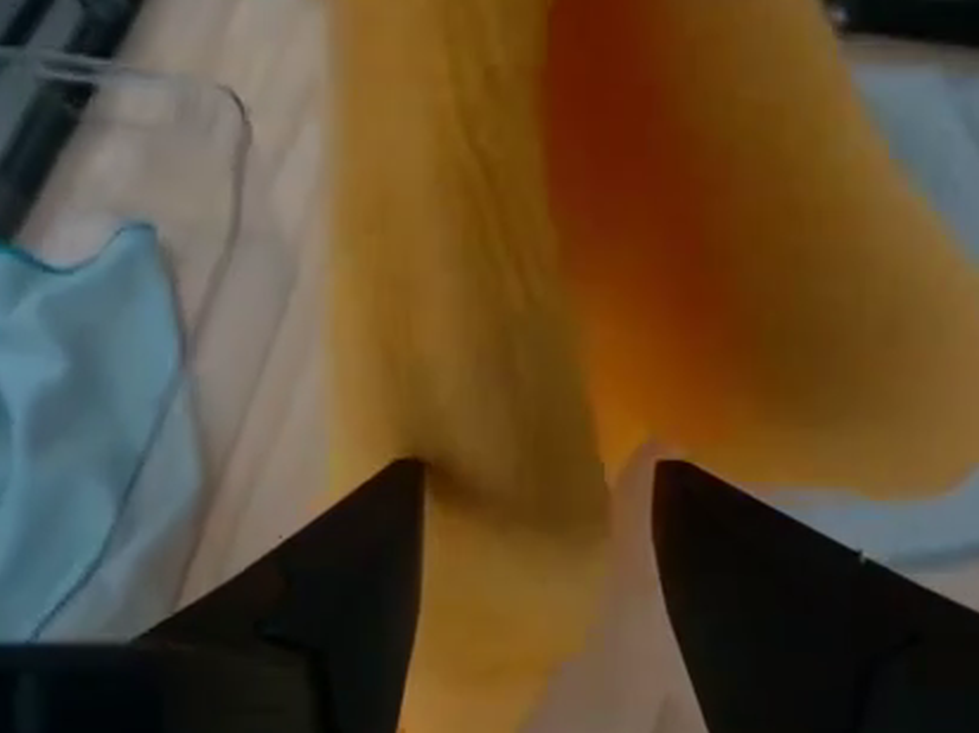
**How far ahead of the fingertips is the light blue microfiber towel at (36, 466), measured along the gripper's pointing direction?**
approx. 0.20 metres

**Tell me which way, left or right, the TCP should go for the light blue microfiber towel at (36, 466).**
left

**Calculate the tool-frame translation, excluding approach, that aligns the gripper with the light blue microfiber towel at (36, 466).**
left by 0.20 metres, down by 0.10 metres

